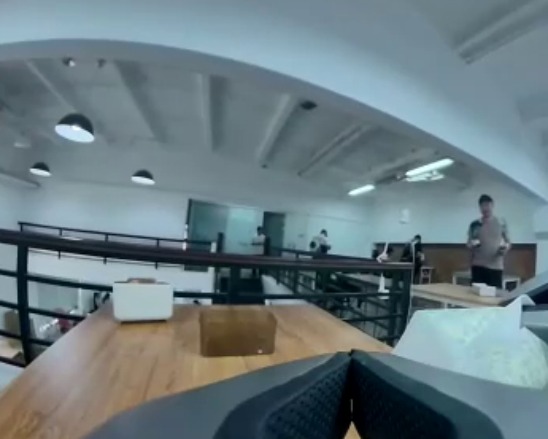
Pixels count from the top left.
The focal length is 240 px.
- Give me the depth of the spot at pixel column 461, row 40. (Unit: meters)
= 2.09
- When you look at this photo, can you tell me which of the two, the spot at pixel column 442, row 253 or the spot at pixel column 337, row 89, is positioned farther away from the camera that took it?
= spot at pixel column 442, row 253
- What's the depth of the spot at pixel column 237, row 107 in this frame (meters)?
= 5.27
